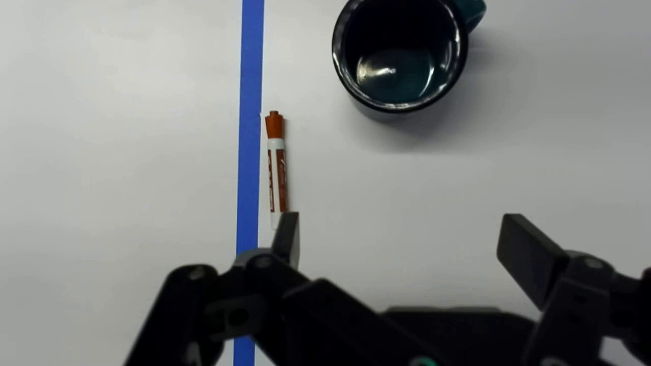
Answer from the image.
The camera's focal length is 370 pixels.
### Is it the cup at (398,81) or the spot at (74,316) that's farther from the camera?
the spot at (74,316)

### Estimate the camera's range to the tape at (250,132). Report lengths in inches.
15.5 inches

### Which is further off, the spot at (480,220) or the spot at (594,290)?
the spot at (480,220)

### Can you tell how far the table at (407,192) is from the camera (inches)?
14.8 inches

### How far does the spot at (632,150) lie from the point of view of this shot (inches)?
13.7 inches

